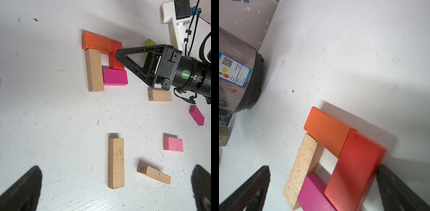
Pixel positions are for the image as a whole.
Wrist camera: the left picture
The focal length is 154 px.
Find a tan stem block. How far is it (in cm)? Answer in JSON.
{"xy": [93, 70], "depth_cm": 28.1}
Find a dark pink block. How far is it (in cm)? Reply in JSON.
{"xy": [197, 115], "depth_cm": 47.5}
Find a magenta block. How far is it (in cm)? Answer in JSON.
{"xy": [114, 77], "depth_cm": 30.7}
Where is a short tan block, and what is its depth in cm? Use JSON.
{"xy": [160, 95], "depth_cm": 38.1}
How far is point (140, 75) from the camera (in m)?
0.256
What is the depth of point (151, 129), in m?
0.357
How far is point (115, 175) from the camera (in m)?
0.260
